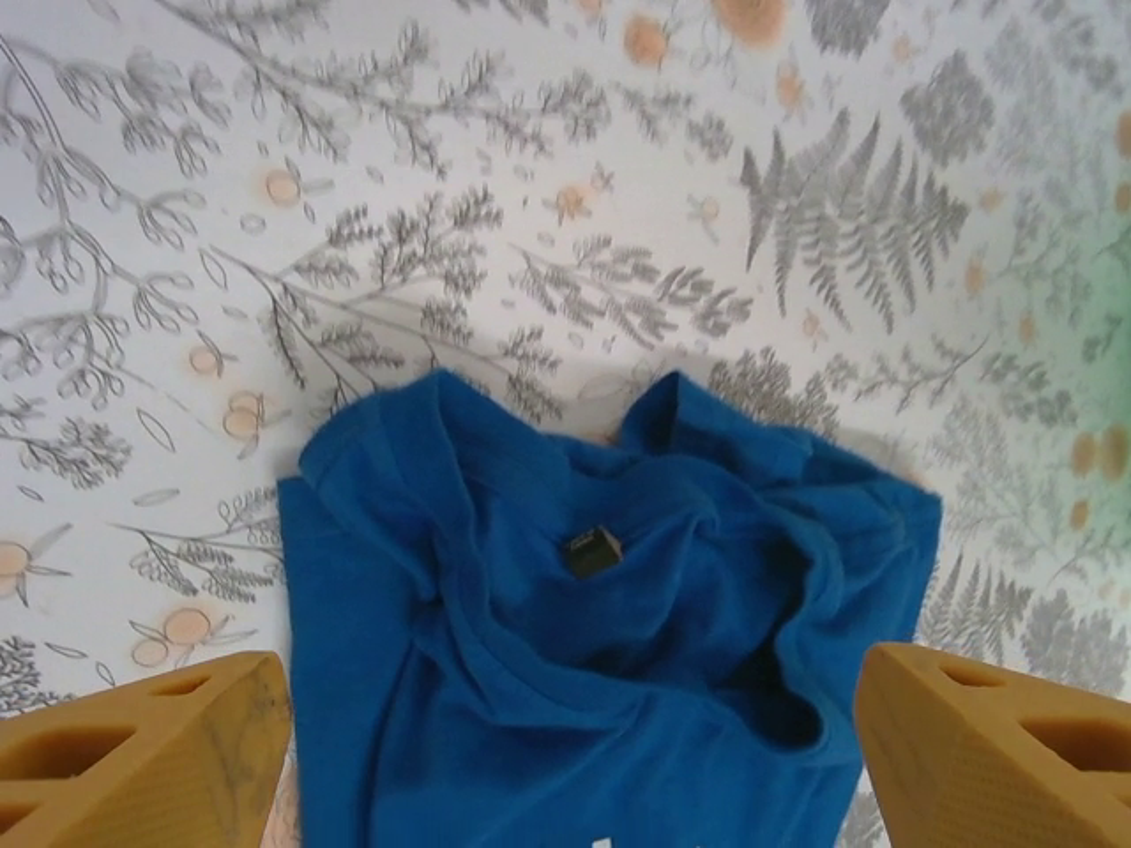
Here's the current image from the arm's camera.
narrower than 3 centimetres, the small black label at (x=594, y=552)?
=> Yes
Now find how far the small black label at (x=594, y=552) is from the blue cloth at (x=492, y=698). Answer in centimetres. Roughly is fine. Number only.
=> 5
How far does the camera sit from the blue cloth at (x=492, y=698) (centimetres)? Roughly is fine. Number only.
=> 20
